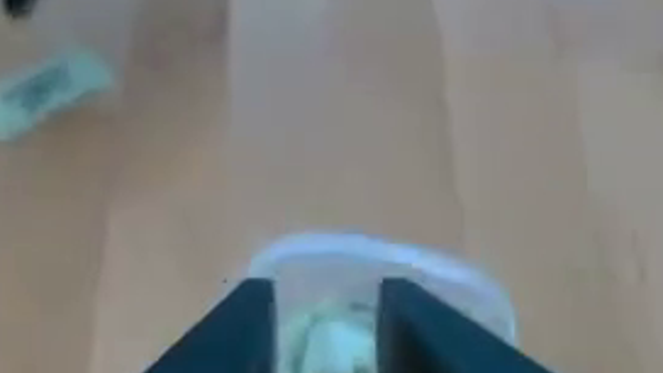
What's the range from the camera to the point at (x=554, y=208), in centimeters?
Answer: Depth: 31.0 centimeters.
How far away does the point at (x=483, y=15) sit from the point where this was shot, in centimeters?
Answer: The depth is 36.4 centimeters.
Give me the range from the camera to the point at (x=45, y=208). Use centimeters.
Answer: I'd say 32.1 centimeters.
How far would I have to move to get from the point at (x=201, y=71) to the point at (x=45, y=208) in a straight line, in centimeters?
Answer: Close to 9.3 centimeters.
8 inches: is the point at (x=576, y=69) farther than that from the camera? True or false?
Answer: true
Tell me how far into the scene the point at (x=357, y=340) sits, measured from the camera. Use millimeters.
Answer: About 245 millimeters.
